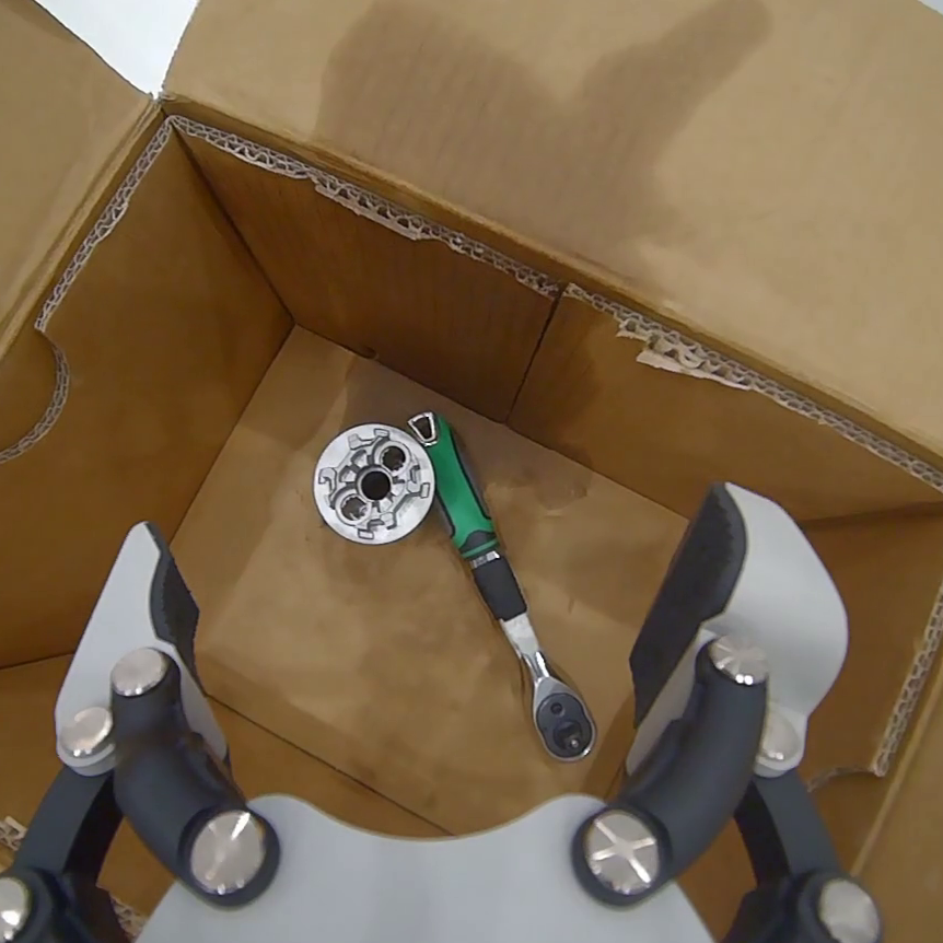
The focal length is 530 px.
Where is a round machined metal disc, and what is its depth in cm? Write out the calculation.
Position in the image: (372, 481)
Endpoints: (312, 484), (433, 484)
Apparent span = 433 - 312 = 121 px
True span ~ 5.9 cm
Distance from the camera = focal length * true span / apparent span = 530 * 5.9 / 121 = 25.8 cm
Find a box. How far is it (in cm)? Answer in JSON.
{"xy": [639, 189], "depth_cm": 15.2}
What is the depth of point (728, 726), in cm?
6.6
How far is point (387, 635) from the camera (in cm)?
29.8
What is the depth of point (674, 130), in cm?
14.8
